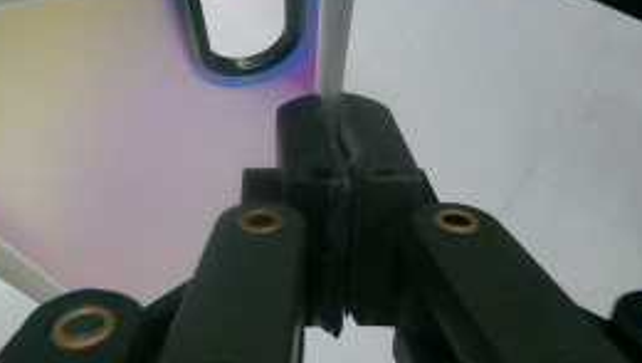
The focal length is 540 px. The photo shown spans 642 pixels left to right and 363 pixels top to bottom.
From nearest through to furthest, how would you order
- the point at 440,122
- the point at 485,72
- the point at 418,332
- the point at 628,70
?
the point at 418,332 → the point at 440,122 → the point at 485,72 → the point at 628,70

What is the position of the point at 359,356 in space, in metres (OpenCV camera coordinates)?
(0.020, 0.094, 0.287)

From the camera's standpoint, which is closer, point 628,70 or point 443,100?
point 443,100

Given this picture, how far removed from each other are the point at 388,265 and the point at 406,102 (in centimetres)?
32.9

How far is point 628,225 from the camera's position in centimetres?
36.7

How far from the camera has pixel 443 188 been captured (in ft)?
1.19

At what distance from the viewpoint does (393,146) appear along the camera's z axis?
10.0 cm

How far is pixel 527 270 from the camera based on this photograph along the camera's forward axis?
7.1 centimetres

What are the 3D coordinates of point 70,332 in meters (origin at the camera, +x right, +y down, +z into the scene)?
(-0.030, 0.018, 0.061)

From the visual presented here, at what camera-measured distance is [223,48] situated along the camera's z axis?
1.370ft

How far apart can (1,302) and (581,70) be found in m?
0.46

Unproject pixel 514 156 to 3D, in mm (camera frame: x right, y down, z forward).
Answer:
(138, -18, 390)

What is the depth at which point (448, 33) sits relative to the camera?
465mm

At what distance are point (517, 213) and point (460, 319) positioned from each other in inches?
12.42

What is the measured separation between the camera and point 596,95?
1.458 ft

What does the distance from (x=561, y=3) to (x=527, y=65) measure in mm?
110

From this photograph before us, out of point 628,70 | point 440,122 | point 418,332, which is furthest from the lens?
point 628,70

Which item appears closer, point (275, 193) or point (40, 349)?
point (40, 349)

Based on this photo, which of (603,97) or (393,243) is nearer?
(393,243)

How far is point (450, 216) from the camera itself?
3.30 inches

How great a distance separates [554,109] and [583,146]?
3.8 centimetres

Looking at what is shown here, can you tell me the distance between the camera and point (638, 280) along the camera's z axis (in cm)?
34.2

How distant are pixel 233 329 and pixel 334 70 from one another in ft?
0.21
